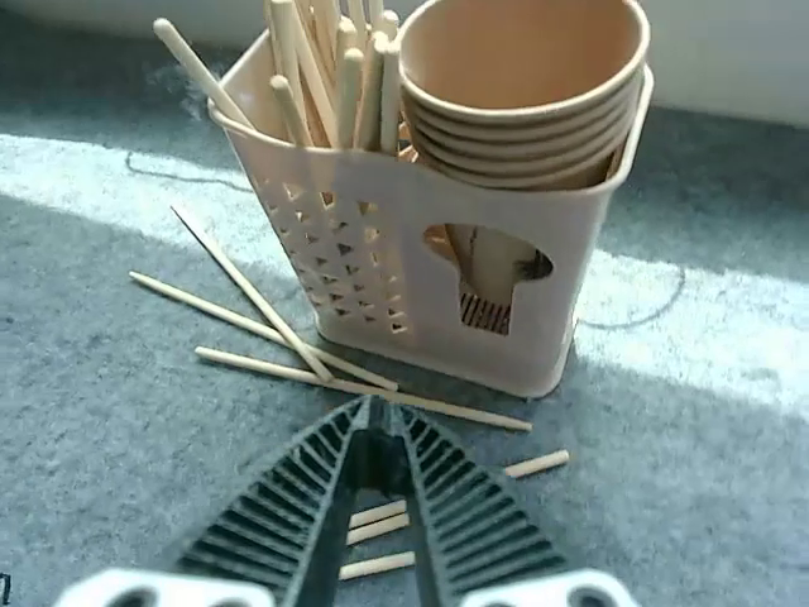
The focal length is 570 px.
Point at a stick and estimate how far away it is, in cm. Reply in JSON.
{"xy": [220, 357], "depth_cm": 32.5}
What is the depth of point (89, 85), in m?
0.491
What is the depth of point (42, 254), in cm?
38.3
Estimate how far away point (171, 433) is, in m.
0.305
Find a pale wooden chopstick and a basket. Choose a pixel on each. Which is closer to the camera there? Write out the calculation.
Pale wooden chopstick: at (183, 214), depth ~ 39.4 cm
Basket: at (383, 285), depth ~ 25.8 cm
Comparison: 25.8 < 39.4
Closer to the camera: basket
